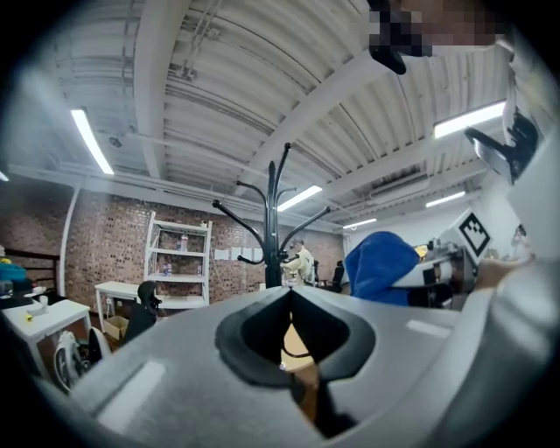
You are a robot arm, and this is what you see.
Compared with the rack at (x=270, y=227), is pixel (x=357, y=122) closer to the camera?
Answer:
Nope
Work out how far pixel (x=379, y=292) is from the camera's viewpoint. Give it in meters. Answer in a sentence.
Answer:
I'd say 0.12 m.
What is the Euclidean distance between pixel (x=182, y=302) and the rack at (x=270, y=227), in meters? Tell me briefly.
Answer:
Just about 2.24 m.
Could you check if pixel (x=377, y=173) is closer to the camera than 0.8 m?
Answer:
Nope
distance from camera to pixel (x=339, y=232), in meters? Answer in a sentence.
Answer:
I'd say 5.16 m.
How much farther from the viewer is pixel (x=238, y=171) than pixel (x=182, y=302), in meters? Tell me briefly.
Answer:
Approximately 0.72 m.
